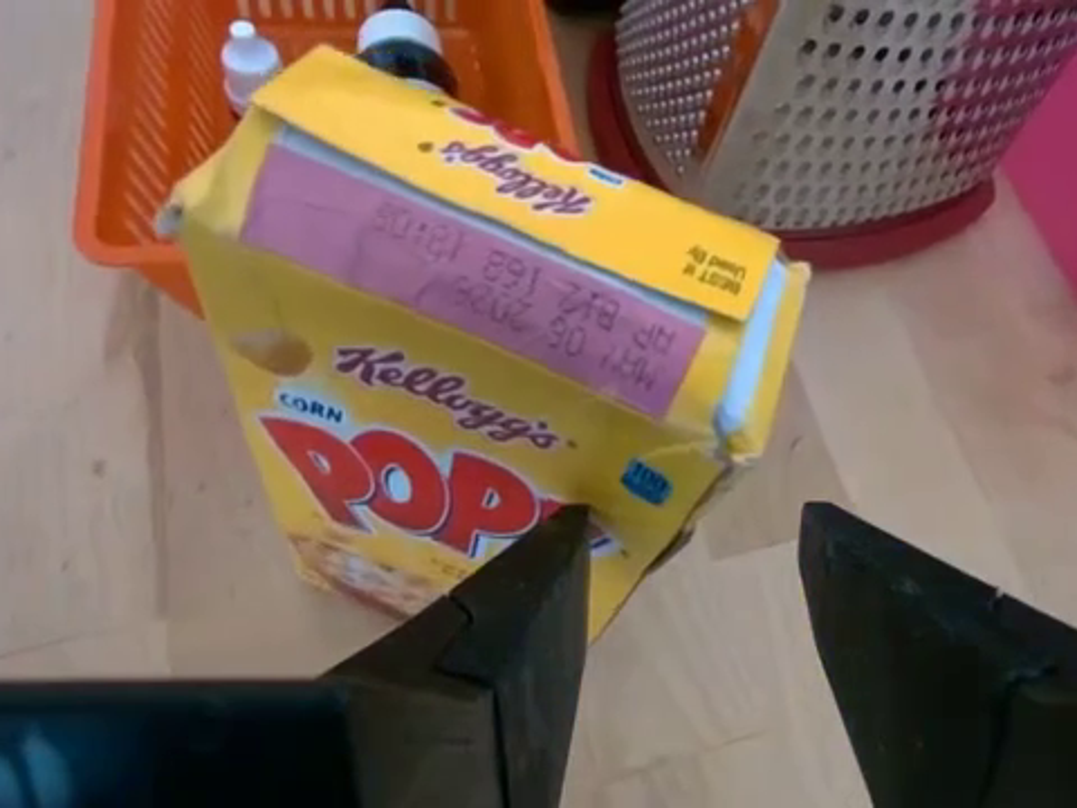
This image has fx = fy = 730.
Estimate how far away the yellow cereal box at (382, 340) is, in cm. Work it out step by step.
Real size ≈ 7.1 cm
Edges: (189, 258), (719, 485)
Apparent size = √((719 - 189)² + (485 - 258)²) = 577 px
Distance from the camera = focal length · real size / apparent size = 730 · 7.1 / 577 = 9.0 cm
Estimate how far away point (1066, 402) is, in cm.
25.5
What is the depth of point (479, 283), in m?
0.084
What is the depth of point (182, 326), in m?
0.207
